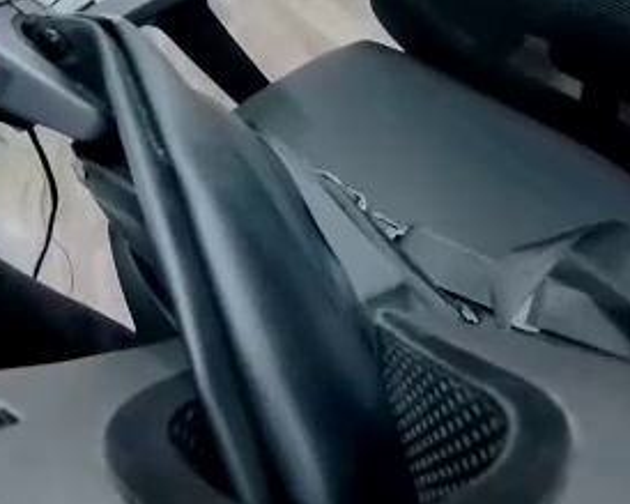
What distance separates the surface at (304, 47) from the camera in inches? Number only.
43.4
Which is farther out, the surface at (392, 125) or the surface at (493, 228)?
surface at (392, 125)
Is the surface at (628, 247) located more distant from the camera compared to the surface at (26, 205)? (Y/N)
N
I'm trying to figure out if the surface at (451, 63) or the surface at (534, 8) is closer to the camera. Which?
surface at (534, 8)
